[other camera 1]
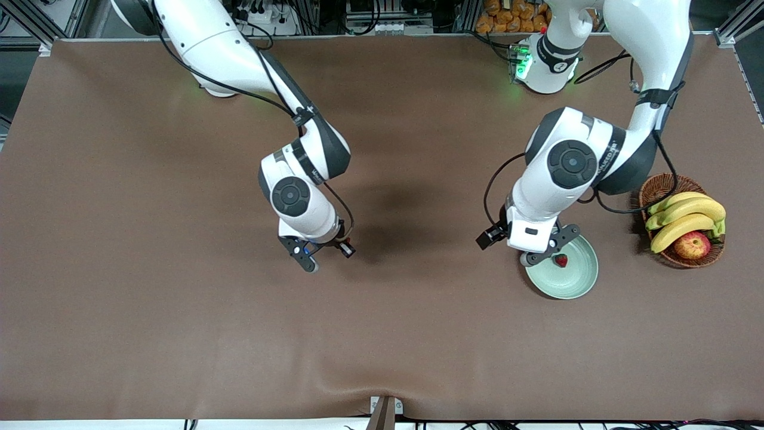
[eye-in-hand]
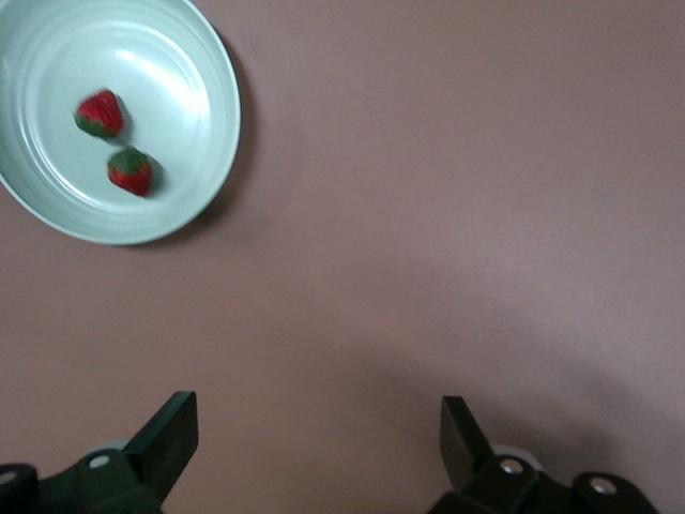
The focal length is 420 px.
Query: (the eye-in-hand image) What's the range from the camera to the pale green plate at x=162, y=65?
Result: approximately 31.8 cm
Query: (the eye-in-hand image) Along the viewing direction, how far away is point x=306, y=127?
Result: approximately 33.0 cm
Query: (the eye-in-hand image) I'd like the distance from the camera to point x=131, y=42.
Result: approximately 31.5 cm
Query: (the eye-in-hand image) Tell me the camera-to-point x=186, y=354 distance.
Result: approximately 36.1 cm
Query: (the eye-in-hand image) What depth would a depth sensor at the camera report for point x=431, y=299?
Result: approximately 35.4 cm
